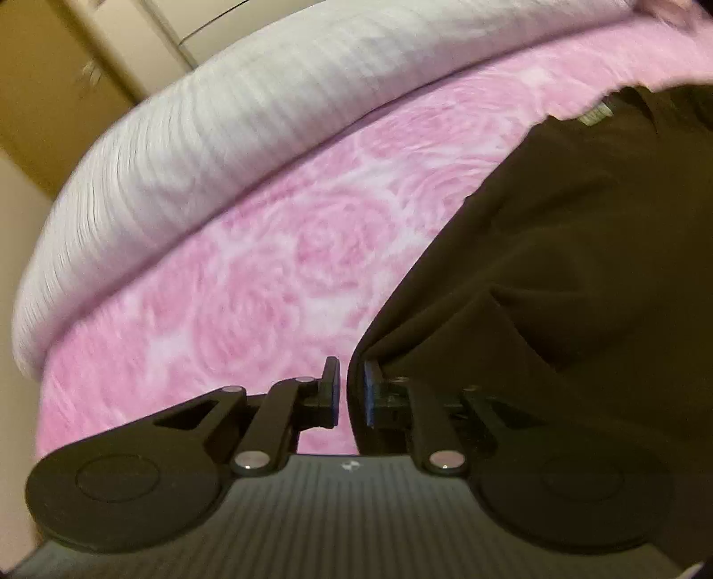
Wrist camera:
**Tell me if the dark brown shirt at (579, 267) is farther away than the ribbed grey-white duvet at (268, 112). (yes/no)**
No

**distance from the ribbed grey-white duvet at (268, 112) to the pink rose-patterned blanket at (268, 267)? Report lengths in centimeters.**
19.7

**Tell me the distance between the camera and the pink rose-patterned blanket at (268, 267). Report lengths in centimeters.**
31.9

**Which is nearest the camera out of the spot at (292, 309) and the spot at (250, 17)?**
spot at (292, 309)

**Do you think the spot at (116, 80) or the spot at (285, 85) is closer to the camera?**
spot at (285, 85)

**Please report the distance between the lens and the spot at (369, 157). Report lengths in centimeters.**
34.5

